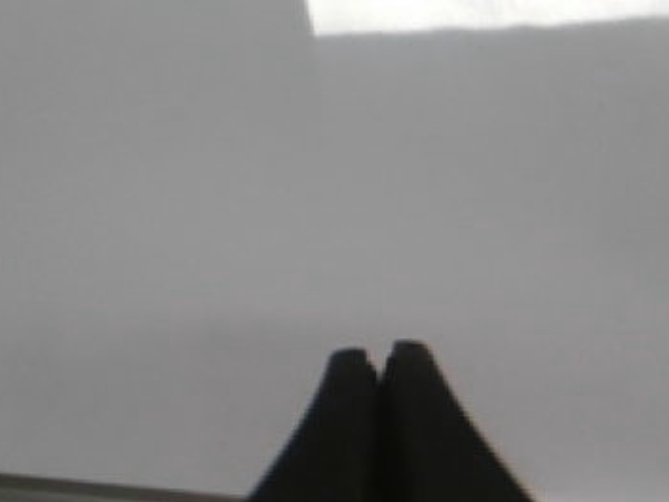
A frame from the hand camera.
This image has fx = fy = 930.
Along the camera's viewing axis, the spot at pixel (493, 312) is 226 mm out.
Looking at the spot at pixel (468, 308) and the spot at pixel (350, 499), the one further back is the spot at pixel (468, 308).
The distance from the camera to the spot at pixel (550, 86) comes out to 238 mm.
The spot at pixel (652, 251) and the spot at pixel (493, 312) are 42 mm apart.
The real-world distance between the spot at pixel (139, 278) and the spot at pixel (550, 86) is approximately 117 mm.
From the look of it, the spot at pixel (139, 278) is 243 mm from the camera.
